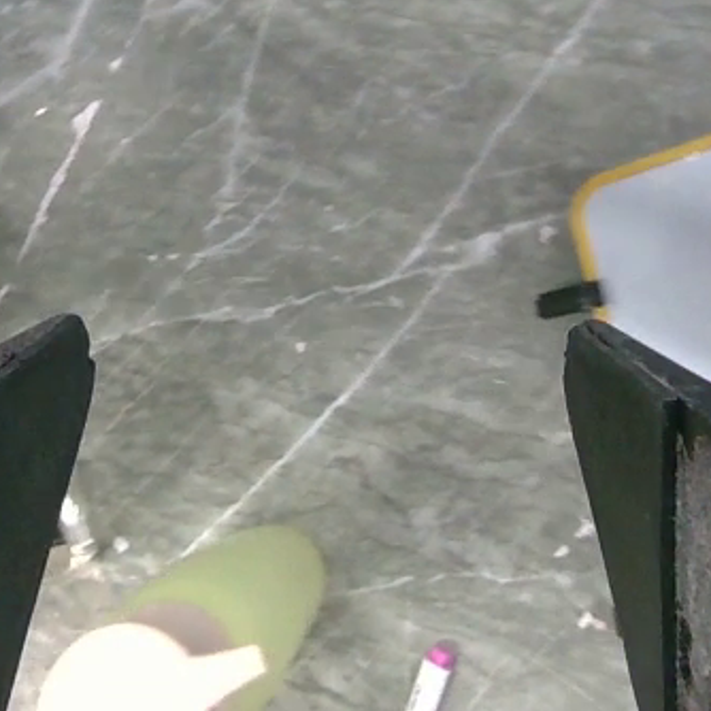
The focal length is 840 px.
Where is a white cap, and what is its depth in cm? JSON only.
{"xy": [126, 686], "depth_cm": 22.9}
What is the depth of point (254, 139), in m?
0.462
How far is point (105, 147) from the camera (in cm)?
46.6
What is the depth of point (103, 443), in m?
0.426
